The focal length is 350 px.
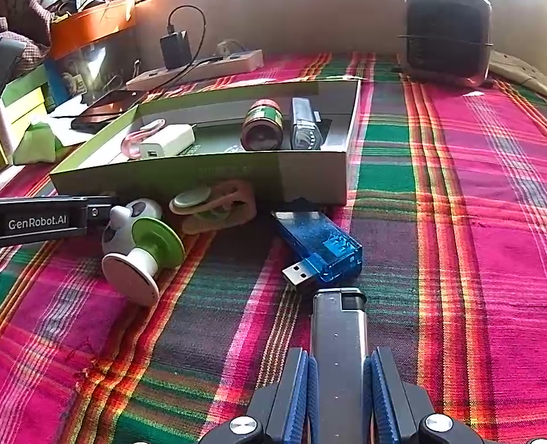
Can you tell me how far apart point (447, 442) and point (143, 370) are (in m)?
0.123

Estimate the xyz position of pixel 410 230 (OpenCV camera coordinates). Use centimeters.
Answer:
(7.2, 0.4, 17.3)

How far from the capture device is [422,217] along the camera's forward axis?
0.587 feet

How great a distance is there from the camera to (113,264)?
0.149 m

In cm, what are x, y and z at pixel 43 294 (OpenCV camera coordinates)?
(-15.5, 3.9, 18.8)

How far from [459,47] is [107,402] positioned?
0.469m

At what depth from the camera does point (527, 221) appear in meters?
0.163

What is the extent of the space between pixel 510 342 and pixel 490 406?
0.103 ft

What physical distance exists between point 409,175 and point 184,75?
0.475 meters

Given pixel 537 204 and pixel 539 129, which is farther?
pixel 539 129

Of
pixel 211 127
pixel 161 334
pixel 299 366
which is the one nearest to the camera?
pixel 299 366

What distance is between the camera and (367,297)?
0.143m

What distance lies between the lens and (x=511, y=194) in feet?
0.605

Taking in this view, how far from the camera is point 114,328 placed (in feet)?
0.508

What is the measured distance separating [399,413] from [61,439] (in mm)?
142

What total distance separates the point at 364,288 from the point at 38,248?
0.248 meters

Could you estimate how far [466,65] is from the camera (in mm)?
349

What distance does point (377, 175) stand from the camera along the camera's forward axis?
219mm

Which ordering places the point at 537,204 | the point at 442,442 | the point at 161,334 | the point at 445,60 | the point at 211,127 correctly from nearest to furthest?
the point at 442,442 < the point at 161,334 < the point at 537,204 < the point at 211,127 < the point at 445,60

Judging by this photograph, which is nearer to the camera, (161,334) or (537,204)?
(161,334)

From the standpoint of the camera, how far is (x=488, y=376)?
0.101 m

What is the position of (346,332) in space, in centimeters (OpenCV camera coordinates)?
(2.6, 4.0, 11.9)

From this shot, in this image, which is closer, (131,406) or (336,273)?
(131,406)
